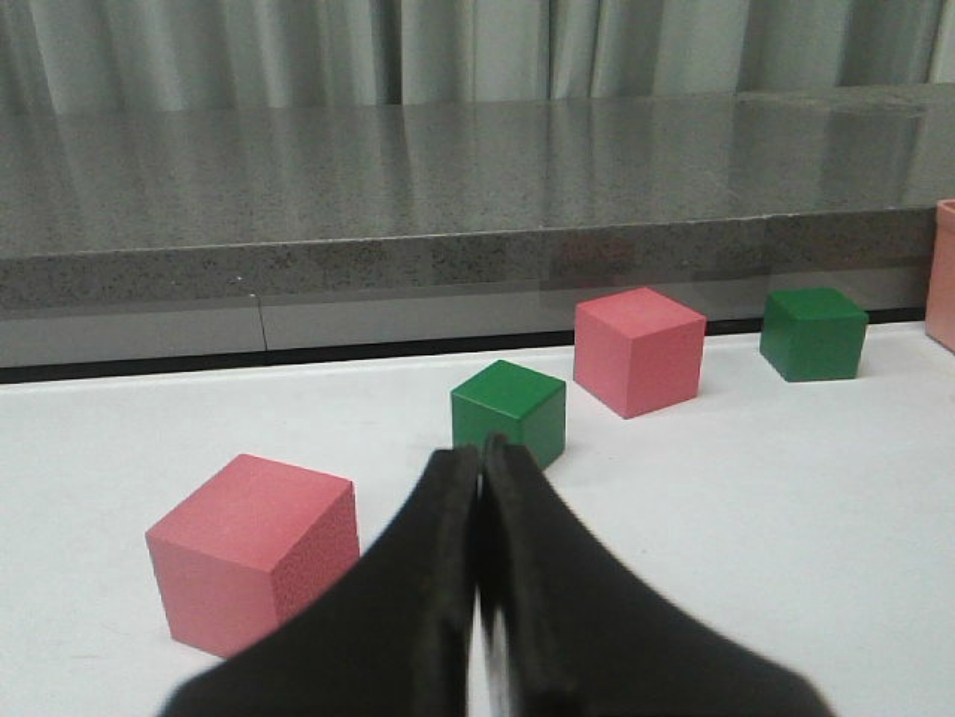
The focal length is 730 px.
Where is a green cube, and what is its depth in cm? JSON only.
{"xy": [509, 399], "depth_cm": 40.2}
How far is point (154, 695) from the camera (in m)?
0.296
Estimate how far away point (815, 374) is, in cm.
49.9
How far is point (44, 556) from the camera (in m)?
0.367
